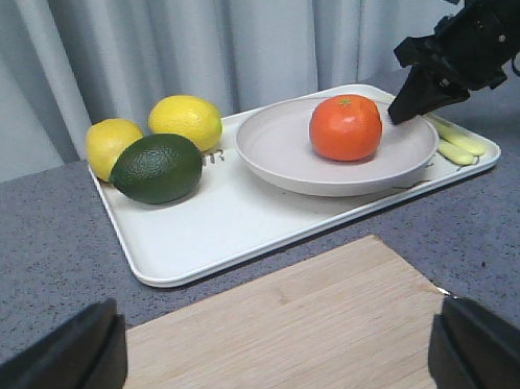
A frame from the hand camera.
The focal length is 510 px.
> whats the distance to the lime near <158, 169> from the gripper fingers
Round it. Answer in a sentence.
The lime near <158, 169> is located 38 cm from the end effector's fingertips.
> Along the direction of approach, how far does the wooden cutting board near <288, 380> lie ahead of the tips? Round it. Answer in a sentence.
The forward offset of the wooden cutting board near <288, 380> from the gripper's fingertips along the gripper's pointing direction is 16 cm.
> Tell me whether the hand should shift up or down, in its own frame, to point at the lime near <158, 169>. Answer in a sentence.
In the gripper frame, pointing straight at the lime near <158, 169> requires the gripper to move down.
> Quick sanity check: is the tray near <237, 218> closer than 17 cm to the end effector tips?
nope
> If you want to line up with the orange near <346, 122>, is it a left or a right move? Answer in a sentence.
To line up with the orange near <346, 122>, the gripper must shift right.
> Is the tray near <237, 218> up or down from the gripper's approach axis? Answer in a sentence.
For pointing at the tray near <237, 218>, the required vertical shift in the tool frame is down.
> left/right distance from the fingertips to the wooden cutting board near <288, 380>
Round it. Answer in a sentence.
To be in line with the wooden cutting board near <288, 380>, the fingertips should slide 1 cm to the right.
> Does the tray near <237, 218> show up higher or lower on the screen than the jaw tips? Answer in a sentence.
The tray near <237, 218> is higher in the photo.
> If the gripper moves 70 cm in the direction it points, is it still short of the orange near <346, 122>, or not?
nope
